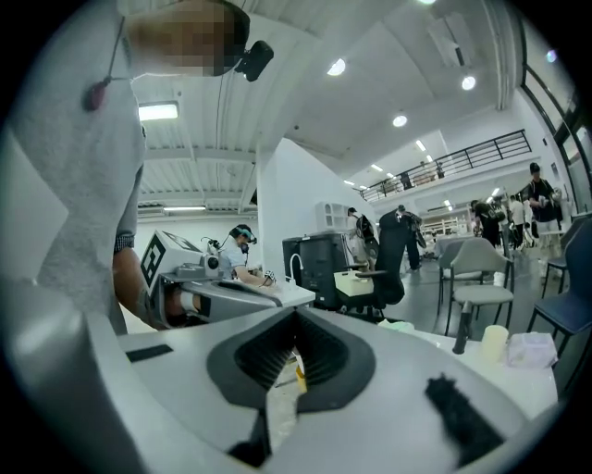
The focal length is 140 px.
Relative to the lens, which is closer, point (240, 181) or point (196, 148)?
point (196, 148)

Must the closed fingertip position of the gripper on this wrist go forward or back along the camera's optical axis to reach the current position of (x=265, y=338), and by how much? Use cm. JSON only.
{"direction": "back", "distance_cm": 3.6}

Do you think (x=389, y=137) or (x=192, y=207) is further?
(x=389, y=137)

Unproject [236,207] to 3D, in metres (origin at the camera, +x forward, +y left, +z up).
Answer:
(4.199, 1.970, 0.950)

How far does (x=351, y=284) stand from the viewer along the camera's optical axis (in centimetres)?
100.7

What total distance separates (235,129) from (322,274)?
2.260 meters

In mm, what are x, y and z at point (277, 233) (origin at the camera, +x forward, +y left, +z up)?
(1767, 254, 47)

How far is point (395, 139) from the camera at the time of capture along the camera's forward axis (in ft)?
15.022

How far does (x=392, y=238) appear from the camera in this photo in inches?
43.66

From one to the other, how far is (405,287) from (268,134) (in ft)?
10.482

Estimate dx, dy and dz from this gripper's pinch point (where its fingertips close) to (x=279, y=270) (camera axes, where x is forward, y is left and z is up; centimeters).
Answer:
(160.0, 21.8, -36.5)

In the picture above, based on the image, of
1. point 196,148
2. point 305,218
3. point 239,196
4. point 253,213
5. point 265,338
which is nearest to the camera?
point 265,338

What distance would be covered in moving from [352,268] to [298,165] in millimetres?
2580

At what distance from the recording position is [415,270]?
9.347 feet

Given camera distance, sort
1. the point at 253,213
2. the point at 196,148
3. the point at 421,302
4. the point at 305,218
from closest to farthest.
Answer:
the point at 421,302
the point at 196,148
the point at 305,218
the point at 253,213

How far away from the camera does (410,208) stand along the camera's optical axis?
4.608 metres

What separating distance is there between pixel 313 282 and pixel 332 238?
597 mm

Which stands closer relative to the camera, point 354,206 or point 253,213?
point 354,206

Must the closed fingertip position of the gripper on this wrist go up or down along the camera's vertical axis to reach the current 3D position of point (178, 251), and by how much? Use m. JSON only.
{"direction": "up", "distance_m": 0.037}

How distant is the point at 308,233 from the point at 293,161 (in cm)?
169.2

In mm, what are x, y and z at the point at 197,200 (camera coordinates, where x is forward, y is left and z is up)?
(3101, 2607, 963)

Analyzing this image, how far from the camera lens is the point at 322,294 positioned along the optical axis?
1.577 metres

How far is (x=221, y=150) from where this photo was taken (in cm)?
186.5

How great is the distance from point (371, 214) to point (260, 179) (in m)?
3.845

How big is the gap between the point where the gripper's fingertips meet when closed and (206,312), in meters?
0.087

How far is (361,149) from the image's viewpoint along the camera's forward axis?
18.498 ft

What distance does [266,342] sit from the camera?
7.1cm
